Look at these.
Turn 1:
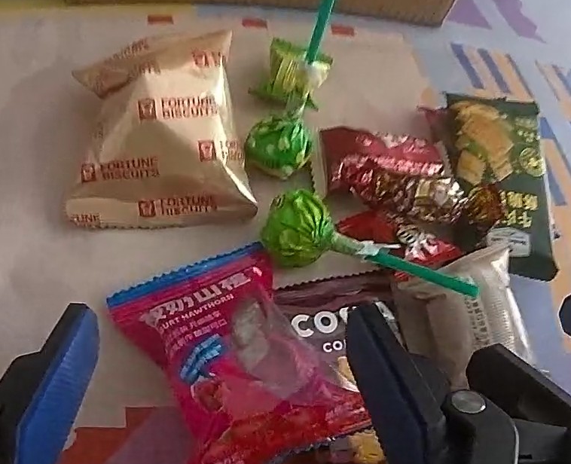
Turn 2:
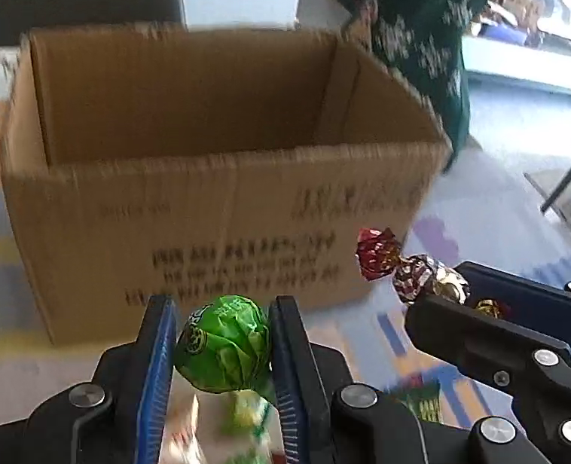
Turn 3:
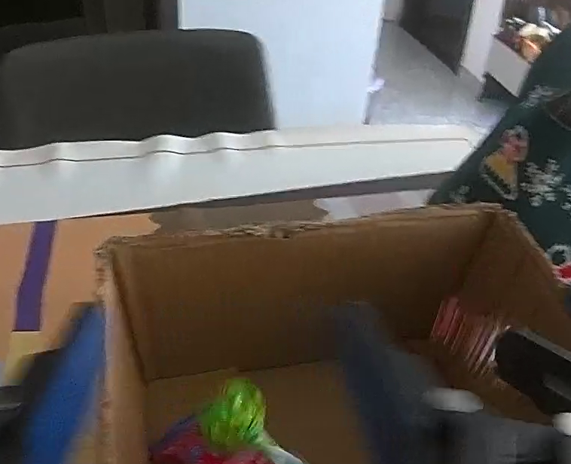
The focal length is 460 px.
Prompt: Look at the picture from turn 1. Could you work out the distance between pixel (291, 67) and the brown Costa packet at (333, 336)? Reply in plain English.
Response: About 11.7 centimeters.

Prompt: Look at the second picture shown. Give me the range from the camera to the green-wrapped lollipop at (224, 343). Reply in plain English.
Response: About 11.0 centimeters.

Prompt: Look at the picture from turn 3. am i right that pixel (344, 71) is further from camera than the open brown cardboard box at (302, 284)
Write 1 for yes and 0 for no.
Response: 1

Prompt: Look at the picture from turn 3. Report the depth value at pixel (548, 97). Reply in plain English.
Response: Roughly 30.5 centimeters from the viewpoint.

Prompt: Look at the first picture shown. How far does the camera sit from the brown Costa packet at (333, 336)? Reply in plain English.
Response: 15.0 centimeters from the camera.

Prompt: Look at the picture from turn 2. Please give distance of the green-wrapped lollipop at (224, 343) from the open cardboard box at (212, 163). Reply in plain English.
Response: Close to 10.0 centimeters.

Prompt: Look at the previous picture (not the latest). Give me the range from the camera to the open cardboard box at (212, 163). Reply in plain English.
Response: I'd say 19.1 centimeters.

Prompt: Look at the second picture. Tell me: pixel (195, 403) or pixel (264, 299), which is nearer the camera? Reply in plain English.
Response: Pixel (195, 403) is nearer.

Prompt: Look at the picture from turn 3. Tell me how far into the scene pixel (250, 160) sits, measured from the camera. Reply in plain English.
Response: Around 53.7 centimeters.

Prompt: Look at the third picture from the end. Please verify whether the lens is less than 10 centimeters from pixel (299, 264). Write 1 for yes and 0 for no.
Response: 0

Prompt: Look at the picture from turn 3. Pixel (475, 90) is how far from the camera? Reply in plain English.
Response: The depth is 246.4 centimeters.

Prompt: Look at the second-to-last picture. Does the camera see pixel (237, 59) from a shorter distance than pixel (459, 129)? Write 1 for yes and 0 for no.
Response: 1

